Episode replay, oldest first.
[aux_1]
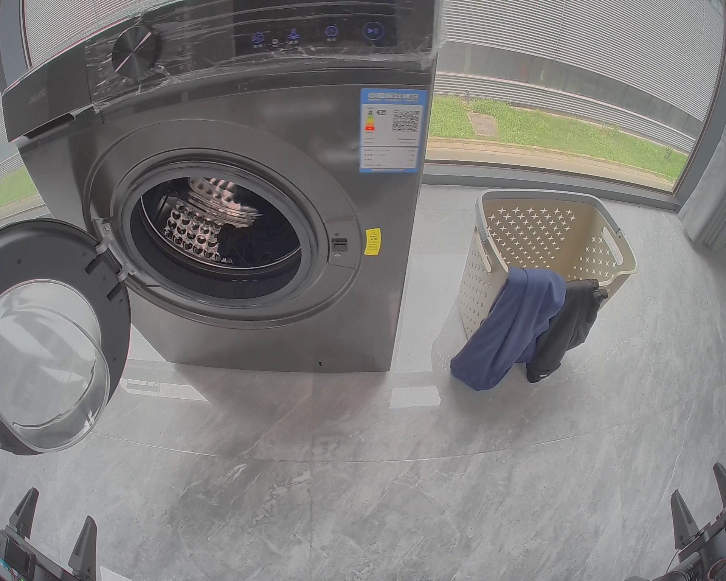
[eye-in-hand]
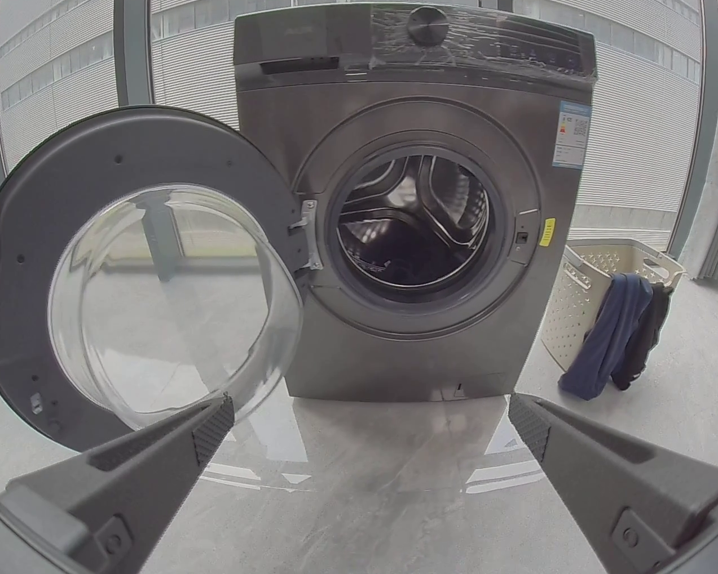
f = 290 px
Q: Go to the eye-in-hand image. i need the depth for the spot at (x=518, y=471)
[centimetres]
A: 54.6
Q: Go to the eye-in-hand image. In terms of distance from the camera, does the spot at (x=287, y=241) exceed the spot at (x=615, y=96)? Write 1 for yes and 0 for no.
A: 0
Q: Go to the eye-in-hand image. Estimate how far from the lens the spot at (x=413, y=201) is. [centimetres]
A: 65.7
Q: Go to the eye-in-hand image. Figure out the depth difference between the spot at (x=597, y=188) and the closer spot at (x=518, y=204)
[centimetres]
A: 71.1
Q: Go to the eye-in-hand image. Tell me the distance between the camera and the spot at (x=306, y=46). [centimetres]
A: 32.1
